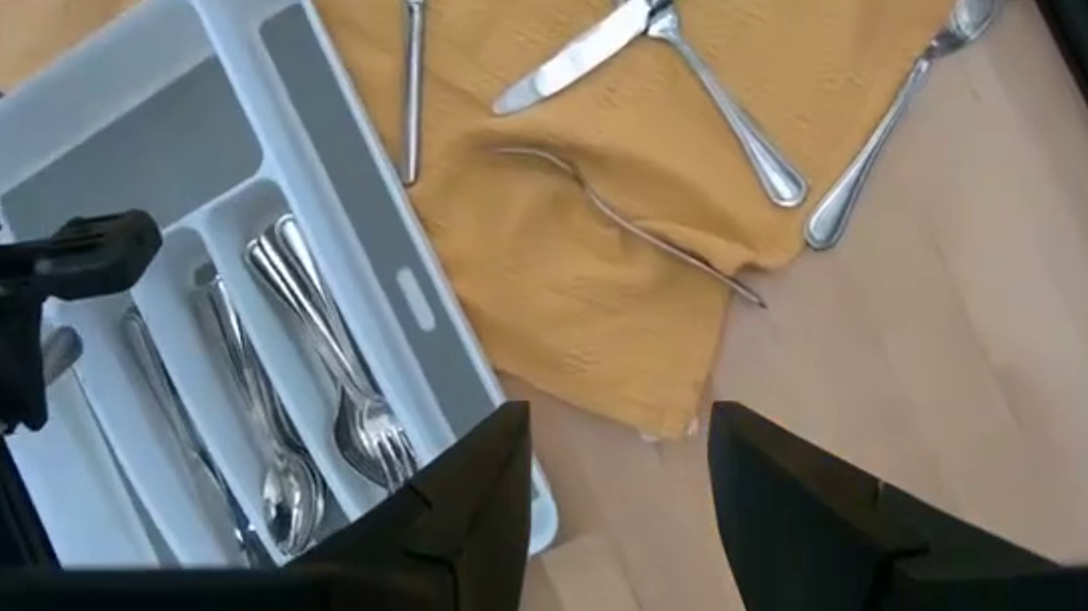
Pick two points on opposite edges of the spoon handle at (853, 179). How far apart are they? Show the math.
Real size: about 12.0 cm
Edges: (812, 248), (927, 57)
Size in the image = sqrt((927 - 812)^2 + (248 - 57)^2) = 223 px
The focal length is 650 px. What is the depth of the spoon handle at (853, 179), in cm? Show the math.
Distance = focal length * real size / size in the image = 650 * 12.0 / 223 = 35.0 cm
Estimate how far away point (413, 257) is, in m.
0.406
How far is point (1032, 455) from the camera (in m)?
0.354
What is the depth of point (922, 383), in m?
0.363
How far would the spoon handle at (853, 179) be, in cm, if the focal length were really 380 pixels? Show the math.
Distance = focal length * real size / size in the image = 380 * 12.0 / 223 = 20.4 cm
